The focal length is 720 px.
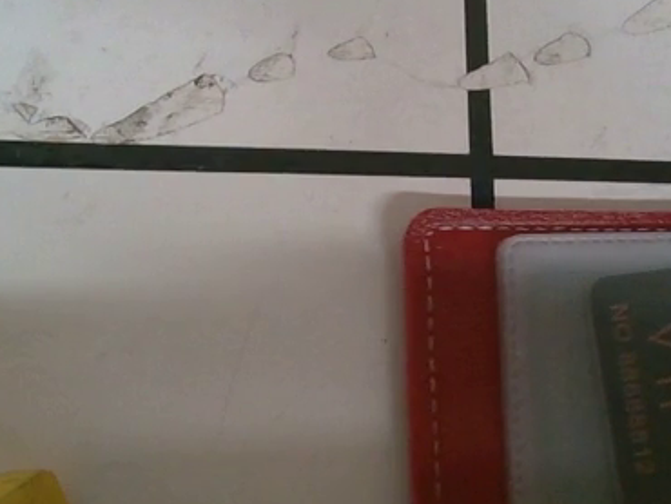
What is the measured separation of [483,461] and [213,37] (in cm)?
7.6

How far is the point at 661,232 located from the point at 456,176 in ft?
0.111

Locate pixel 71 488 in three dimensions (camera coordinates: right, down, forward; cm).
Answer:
(-3.6, 3.2, 10.2)

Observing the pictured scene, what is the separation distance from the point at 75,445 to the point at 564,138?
8.8 centimetres

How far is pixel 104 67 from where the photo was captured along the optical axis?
0.363 feet

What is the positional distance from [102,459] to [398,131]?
0.065 metres

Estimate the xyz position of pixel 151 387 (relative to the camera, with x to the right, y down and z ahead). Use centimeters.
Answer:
(-2.6, 1.9, 10.5)

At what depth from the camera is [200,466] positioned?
0.341 ft

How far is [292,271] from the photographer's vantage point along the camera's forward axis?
109 millimetres

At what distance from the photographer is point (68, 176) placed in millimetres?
108

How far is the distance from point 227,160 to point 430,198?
3.2 cm

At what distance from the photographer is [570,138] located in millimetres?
116

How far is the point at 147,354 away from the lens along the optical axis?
10.6 cm

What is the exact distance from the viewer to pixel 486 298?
10.5cm

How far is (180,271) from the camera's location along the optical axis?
0.108 m

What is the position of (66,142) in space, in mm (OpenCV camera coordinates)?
(-39, -16, 109)

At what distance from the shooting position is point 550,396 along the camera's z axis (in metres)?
0.102

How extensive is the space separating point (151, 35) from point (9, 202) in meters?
0.032
